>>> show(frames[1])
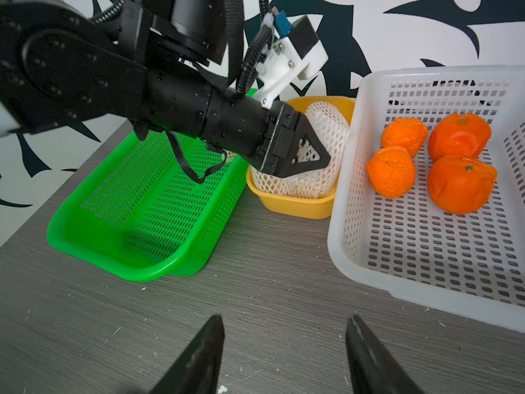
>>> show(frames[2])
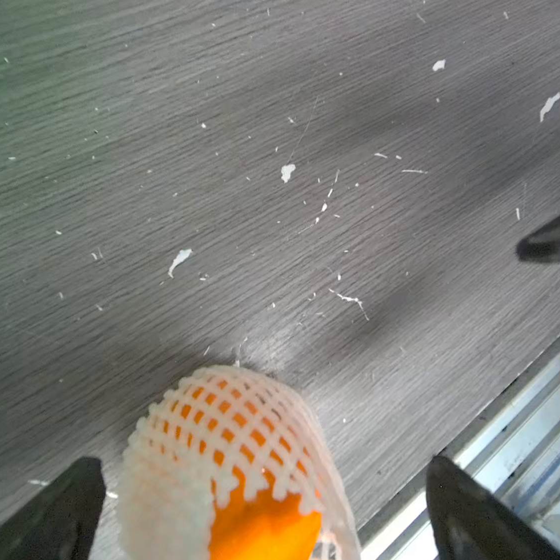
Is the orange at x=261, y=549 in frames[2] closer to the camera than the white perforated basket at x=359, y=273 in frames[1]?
yes
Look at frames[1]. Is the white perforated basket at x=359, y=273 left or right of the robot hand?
right
